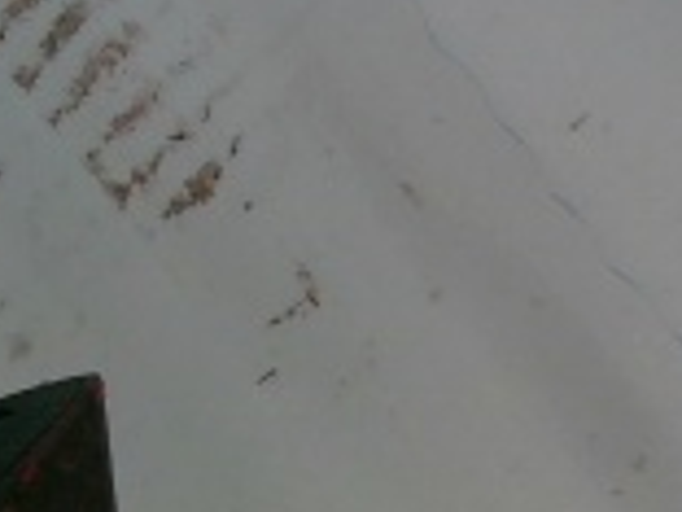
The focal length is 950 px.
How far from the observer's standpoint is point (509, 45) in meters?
0.202

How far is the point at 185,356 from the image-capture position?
21.3cm

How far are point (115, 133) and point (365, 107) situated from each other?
54mm

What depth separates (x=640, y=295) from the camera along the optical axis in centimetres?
19.8

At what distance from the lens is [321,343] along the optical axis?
0.208m

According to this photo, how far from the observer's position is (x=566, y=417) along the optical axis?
0.658 feet

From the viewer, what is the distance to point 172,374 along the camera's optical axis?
0.700 feet

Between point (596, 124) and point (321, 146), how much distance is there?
0.191 ft

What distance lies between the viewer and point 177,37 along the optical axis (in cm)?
21.2

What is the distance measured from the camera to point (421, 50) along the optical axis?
0.670 feet

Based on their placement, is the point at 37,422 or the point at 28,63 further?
the point at 28,63

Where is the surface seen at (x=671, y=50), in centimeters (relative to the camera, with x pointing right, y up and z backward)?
(6.9, 4.2, -19.7)

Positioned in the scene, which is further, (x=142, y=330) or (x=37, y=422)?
(x=142, y=330)

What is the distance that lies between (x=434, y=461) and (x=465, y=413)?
0.50 inches

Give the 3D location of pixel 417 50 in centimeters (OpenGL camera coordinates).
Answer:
(1.7, 4.3, -20.4)

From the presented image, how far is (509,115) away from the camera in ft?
0.662

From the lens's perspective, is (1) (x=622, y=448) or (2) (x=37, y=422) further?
(1) (x=622, y=448)

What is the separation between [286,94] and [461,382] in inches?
2.83

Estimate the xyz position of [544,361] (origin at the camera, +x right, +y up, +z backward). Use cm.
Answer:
(4.4, -2.3, -20.1)

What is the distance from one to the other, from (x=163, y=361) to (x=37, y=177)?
1.89 inches

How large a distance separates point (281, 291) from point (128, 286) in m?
0.034
